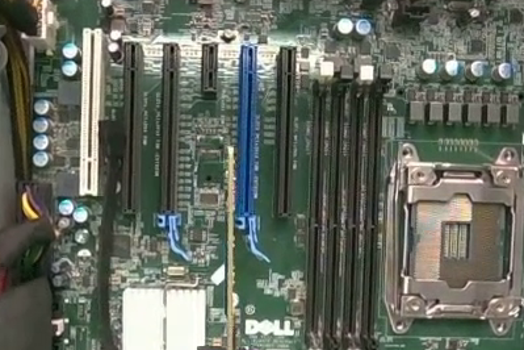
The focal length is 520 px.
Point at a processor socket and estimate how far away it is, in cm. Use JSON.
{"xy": [455, 215], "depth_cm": 28.1}
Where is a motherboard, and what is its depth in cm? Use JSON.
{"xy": [376, 116], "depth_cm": 27.9}
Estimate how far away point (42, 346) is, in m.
0.248
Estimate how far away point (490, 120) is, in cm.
27.6
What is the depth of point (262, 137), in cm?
28.2
